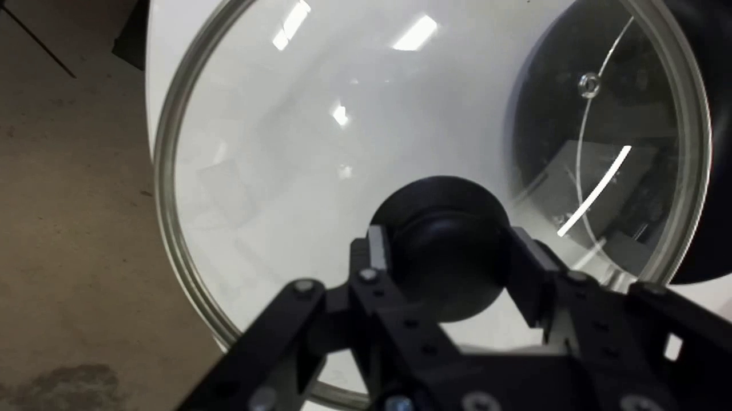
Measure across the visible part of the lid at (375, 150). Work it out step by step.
True span ≈ 25.5 cm
Edge pixels: (156, 183), (705, 103)
Apparent span = √((705 - 156)² + (183 - 103)²) = 555 px
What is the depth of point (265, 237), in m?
0.372
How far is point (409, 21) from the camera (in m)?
0.331
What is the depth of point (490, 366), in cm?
9.1
